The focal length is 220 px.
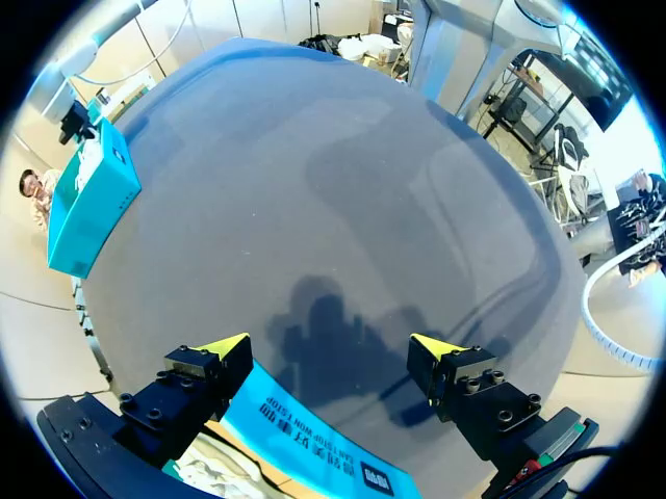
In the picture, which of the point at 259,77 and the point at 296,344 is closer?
the point at 296,344

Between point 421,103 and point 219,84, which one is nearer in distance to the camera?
point 421,103

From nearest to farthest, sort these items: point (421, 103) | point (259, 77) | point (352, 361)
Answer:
point (352, 361) < point (421, 103) < point (259, 77)

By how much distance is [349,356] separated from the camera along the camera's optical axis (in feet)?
0.887

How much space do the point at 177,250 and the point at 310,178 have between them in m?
0.256

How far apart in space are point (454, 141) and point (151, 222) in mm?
637

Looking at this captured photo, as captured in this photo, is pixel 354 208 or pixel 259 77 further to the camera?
pixel 259 77

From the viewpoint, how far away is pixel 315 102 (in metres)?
0.390

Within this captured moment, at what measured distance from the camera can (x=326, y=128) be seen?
367 mm

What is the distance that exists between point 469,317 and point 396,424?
0.645ft

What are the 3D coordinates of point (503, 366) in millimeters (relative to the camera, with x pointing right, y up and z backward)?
(299, -194, -256)

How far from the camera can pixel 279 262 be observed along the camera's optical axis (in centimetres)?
30.2

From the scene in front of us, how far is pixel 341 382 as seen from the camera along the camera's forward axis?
26.1cm

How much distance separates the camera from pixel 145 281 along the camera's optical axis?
29.1cm

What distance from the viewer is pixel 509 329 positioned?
273 mm

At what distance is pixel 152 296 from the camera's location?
28.5 cm

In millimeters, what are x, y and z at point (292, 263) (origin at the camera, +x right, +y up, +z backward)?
(-53, -12, -302)

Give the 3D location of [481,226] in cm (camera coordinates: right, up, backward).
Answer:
(26.3, 5.0, -31.9)

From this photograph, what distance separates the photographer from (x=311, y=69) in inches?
17.10

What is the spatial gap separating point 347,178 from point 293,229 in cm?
11.9

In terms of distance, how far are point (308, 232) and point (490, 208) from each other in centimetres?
33.8

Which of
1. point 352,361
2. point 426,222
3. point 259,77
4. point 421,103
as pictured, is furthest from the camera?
point 259,77

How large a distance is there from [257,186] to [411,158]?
27.2 centimetres
